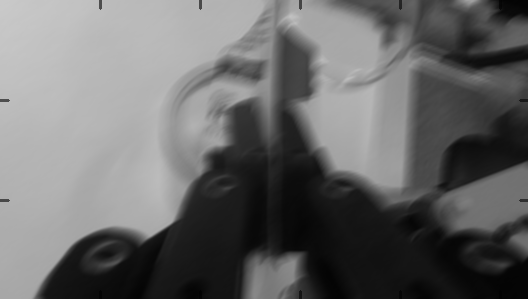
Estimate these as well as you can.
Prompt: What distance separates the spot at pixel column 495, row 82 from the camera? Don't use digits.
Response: One hundred thirty-three centimetres

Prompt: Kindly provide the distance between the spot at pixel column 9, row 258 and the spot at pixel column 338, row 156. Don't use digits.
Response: Twenty-six centimetres

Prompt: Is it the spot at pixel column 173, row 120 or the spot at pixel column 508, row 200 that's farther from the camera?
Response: The spot at pixel column 173, row 120

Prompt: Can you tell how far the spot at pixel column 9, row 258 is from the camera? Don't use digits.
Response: Twenty-two centimetres

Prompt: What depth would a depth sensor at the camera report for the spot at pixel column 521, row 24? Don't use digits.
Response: One hundred fifty-two centimetres

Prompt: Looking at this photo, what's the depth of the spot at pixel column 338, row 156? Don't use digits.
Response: Thirty-one centimetres

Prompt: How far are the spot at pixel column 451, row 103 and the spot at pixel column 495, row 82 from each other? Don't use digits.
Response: Twenty-two centimetres

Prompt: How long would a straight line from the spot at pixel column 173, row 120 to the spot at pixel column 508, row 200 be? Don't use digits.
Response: Fifteen centimetres

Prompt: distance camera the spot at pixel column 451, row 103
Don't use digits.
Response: One hundred twenty-five centimetres

